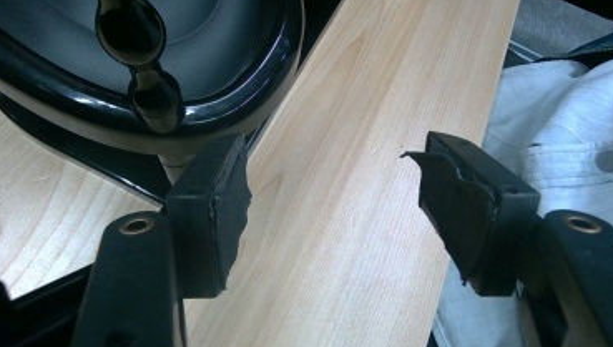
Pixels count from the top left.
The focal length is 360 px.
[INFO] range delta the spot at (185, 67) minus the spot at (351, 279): -8 centimeters
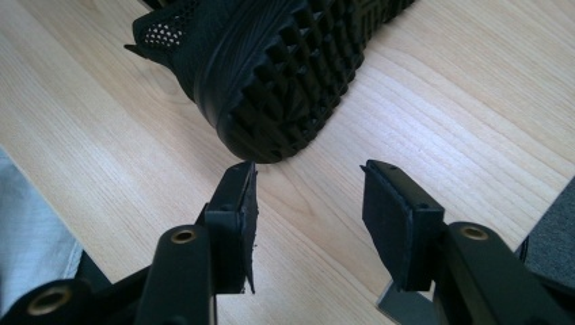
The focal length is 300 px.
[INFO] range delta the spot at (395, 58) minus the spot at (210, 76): 7 centimeters
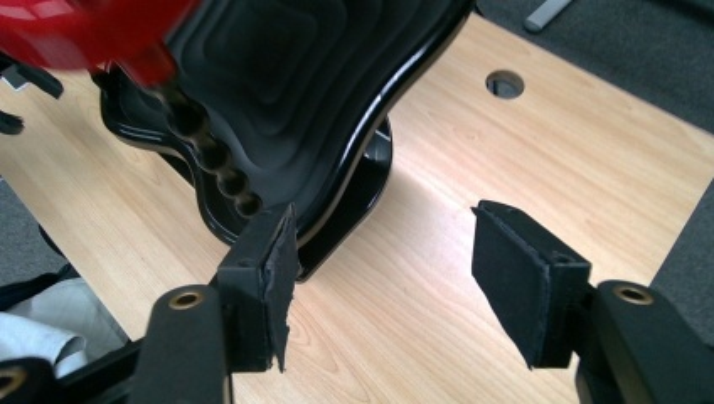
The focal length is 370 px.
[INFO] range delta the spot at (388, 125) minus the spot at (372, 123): 16 centimeters
